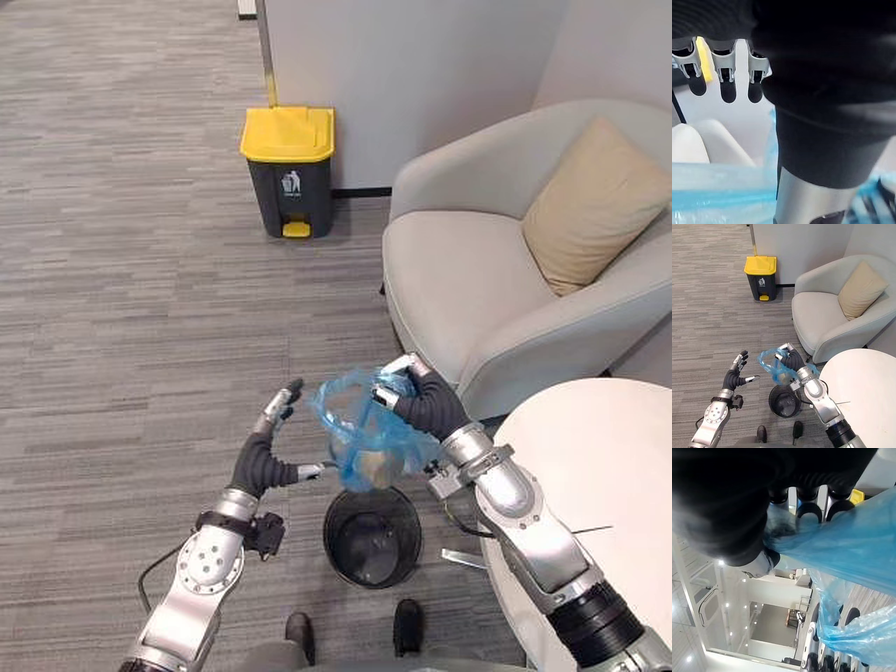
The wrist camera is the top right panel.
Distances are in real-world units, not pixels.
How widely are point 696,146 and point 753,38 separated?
96.7 cm

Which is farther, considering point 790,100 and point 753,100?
point 753,100

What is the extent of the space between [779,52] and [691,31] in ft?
0.15

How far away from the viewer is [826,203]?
0.224 feet

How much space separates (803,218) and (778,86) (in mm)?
53

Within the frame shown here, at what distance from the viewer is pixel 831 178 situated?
63 mm

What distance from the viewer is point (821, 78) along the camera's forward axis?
5.1 cm

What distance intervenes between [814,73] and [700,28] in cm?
5.5

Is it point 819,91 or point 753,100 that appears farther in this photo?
point 753,100

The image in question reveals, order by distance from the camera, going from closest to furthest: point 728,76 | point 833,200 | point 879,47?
point 879,47
point 833,200
point 728,76

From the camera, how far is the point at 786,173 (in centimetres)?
6.9

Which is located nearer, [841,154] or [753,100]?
[841,154]

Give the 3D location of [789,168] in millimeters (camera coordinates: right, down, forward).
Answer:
(2, 21, 68)

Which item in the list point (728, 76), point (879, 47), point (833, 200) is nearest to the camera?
point (879, 47)

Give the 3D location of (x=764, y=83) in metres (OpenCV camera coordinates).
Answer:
(-0.007, -0.010, 0.067)

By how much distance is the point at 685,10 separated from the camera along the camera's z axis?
6.5cm

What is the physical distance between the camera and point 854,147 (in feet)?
0.19

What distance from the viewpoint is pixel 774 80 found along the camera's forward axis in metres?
0.06

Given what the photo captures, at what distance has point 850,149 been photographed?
0.06 meters

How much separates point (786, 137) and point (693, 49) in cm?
11.2

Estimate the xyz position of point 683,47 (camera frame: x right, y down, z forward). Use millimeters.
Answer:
(-67, -42, 122)

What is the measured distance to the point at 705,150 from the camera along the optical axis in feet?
3.27

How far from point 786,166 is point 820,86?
1.27 inches
